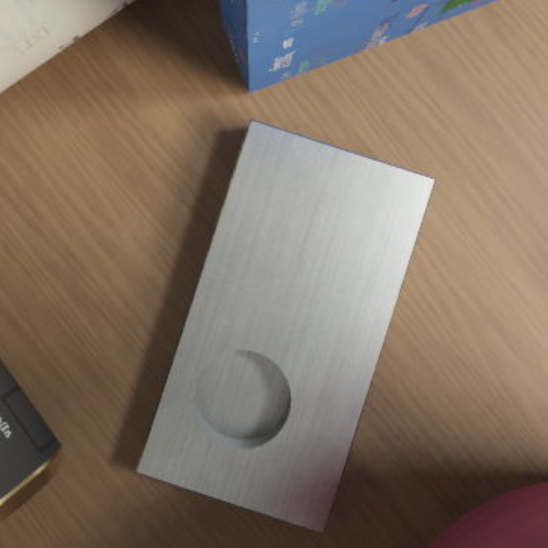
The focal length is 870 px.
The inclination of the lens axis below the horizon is 87 deg.
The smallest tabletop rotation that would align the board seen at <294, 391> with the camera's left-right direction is 72 deg.
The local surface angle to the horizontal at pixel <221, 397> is 0 deg.
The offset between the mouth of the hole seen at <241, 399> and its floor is 0.013 m.
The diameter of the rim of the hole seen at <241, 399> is 0.028 m.
